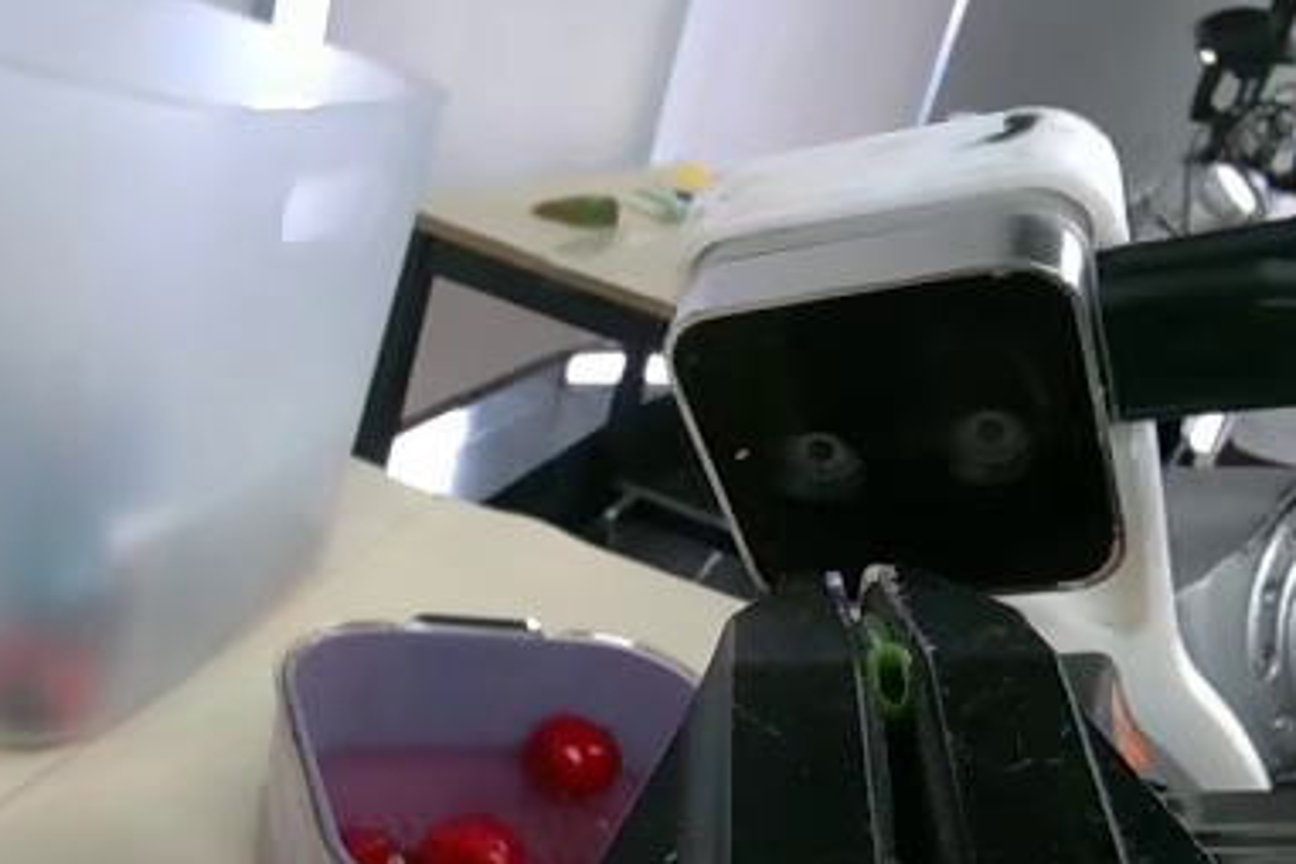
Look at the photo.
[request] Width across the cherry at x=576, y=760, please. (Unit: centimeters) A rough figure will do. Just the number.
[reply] 3
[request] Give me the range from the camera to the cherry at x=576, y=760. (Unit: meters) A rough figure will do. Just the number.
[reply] 0.45
